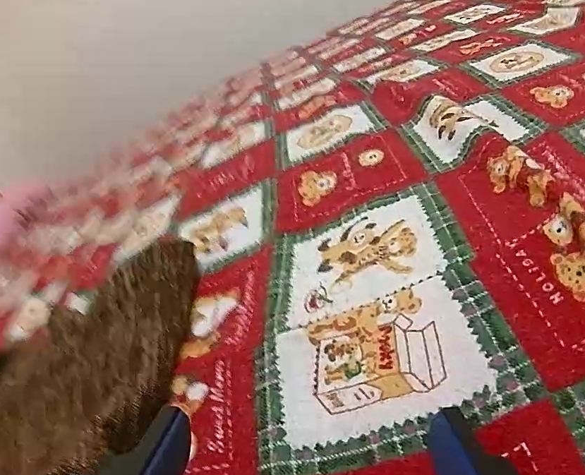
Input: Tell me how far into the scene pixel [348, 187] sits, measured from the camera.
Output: Approx. 0.270 meters
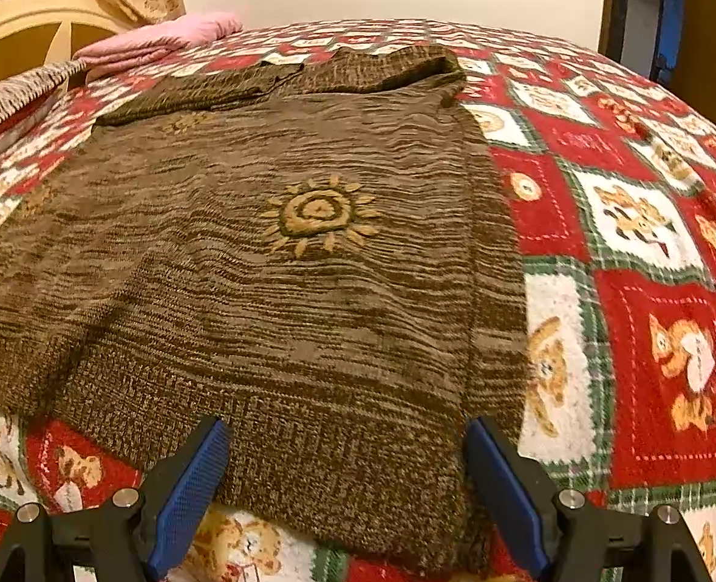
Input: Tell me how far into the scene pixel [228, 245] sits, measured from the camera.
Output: Approx. 0.164 meters
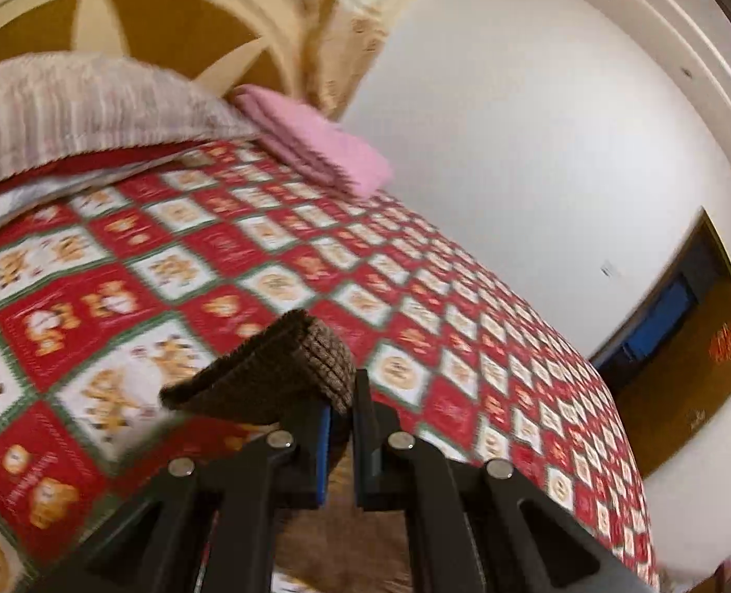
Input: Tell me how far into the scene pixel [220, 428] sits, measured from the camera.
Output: Approx. 0.217 meters
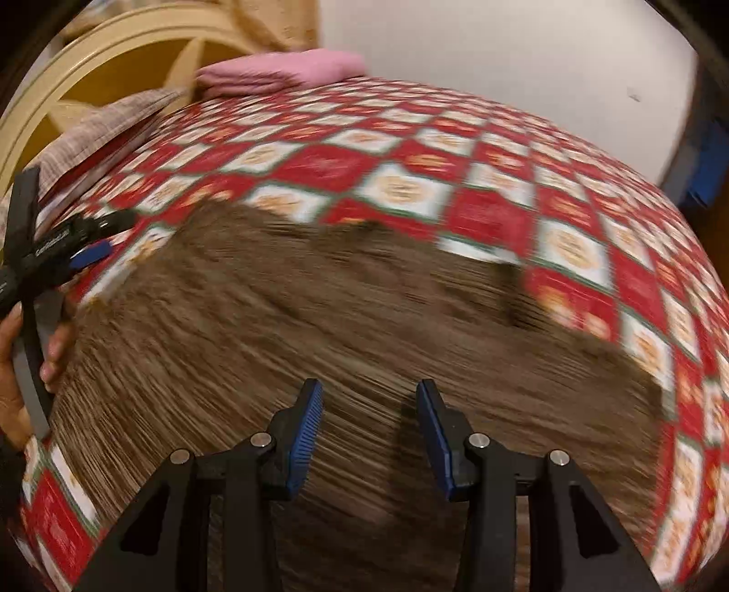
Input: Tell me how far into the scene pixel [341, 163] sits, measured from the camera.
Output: Approx. 0.283 meters
